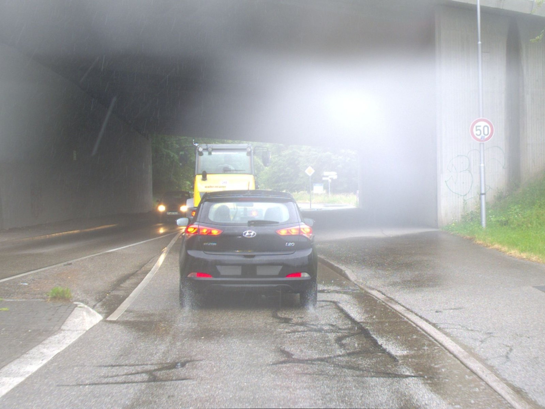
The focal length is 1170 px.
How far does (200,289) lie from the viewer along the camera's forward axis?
1362cm

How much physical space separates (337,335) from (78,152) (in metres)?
37.4

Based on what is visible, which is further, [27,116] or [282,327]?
[27,116]

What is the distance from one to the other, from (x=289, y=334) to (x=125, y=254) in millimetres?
12459

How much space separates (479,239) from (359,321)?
14.8 m

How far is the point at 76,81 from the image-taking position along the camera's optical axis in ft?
163

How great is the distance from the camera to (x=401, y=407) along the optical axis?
26.4ft

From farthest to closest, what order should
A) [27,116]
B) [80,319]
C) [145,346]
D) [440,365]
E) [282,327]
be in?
1. [27,116]
2. [282,327]
3. [80,319]
4. [145,346]
5. [440,365]

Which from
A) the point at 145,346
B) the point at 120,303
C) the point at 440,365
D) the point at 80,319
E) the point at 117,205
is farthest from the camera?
the point at 117,205

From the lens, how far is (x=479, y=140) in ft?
92.4

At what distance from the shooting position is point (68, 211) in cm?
4798

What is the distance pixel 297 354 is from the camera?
1370cm

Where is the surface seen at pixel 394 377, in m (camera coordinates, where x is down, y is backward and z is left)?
(1.37, -9.33, -0.97)

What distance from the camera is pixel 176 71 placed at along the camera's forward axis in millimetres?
50271

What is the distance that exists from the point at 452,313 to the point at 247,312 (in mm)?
2413

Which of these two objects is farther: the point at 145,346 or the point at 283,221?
the point at 283,221

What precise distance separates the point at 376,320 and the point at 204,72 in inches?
1479

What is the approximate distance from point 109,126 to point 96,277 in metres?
38.8

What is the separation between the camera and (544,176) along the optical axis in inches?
1417

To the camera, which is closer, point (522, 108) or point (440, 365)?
point (440, 365)

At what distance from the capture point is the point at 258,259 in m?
13.8

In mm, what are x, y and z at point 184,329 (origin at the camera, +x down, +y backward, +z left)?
(1321, -12424, 931)

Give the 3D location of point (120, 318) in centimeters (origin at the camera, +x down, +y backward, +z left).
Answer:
(130, -1344, 174)
